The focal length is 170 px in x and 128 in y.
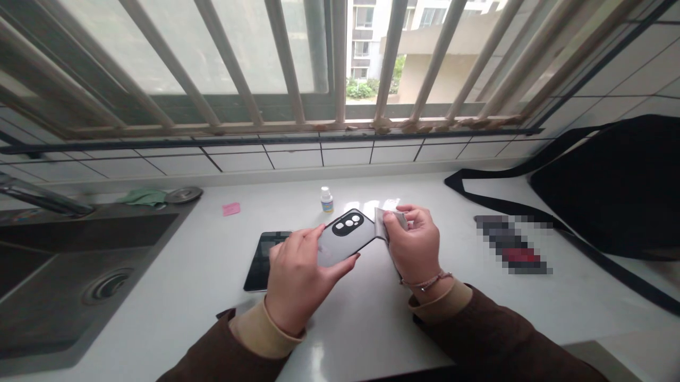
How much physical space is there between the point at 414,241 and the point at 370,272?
155mm

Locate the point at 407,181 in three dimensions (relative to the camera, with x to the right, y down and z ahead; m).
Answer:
(0.207, -0.045, 0.561)

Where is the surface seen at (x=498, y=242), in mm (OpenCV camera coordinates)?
(356, 156, 396)

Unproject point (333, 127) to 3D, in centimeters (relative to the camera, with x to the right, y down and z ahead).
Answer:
(-3.0, -21.9, 43.1)

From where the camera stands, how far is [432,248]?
0.837 ft

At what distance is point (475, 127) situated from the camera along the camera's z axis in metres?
0.48

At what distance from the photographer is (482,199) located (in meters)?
0.48

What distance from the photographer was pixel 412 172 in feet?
1.84

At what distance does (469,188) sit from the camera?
493 millimetres

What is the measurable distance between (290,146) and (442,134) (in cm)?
42.8

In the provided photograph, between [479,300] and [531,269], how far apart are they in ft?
0.80

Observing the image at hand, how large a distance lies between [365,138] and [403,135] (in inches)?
4.24

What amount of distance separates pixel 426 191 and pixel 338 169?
0.30 m

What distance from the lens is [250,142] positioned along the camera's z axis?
434 millimetres

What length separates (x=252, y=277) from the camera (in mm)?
307

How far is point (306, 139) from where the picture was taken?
44.7 cm

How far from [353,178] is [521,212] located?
46.4 centimetres

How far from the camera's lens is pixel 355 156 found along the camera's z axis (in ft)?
1.72
